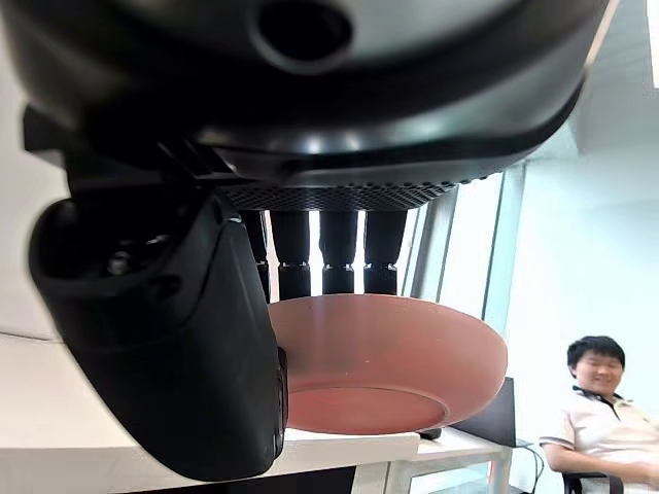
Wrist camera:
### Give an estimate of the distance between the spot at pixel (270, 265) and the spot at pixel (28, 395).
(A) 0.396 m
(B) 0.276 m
A

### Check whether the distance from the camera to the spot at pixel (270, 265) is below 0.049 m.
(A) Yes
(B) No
B

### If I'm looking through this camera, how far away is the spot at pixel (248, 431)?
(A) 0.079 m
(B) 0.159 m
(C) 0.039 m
A

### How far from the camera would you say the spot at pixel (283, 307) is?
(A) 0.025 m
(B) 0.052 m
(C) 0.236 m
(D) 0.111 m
D

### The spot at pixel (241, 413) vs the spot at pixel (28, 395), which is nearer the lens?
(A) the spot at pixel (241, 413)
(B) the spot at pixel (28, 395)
A

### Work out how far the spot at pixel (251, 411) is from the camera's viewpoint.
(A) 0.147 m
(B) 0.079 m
B

